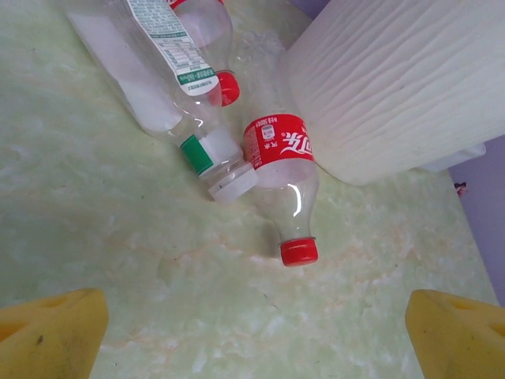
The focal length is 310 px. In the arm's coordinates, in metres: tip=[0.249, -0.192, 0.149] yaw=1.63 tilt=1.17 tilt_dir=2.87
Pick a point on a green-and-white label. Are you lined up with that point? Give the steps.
Green-and-white label: pixel (178, 54)
Where the gripper would land, going straight down: (119, 327)
Error right in the image ~ -0.020 m (measured parallel to the ground, though from here the point appears right of the landing spot)
Error up in the image ~ 0.174 m
Image right, in the arm's axes = (cos(yaw), sin(yaw)) = (cos(1.63), sin(1.63)) = (-0.059, 0.998)
Image up, in the arm's axes = (-sin(yaw), cos(yaw)) = (-0.998, -0.059)
Move = error right * image right + error up * image up = -0.020 * (-0.059, 0.998) + 0.174 * (-0.998, -0.059) = (-0.172, -0.030) m
Goal = tip + move = (0.249, -0.192) + (-0.172, -0.030) = (0.077, -0.222) m
Distance to move = sqrt((-0.172)**2 + (-0.030)**2) = 0.175 m
Lined up (within 0.02 m)? 0.175 >= 0.02, so no
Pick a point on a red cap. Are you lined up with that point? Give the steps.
Red cap: pixel (299, 252)
Where the gripper would land, going straight down: (119, 327)
Error right in the image ~ 0.114 m
Error up in the image ~ 0.062 m
Image right, in the arm's axes = (cos(yaw), sin(yaw)) = (cos(1.63), sin(1.63)) = (-0.059, 0.998)
Image up, in the arm's axes = (-sin(yaw), cos(yaw)) = (-0.998, -0.059)
Move = error right * image right + error up * image up = 0.114 * (-0.059, 0.998) + 0.062 * (-0.998, -0.059) = (-0.069, 0.110) m
Goal = tip + move = (0.249, -0.192) + (-0.069, 0.110) = (0.180, -0.082) m
Distance to move = sqrt((-0.069)**2 + 0.110**2) = 0.130 m
Lined up (within 0.02 m)? 0.130 >= 0.02, so no
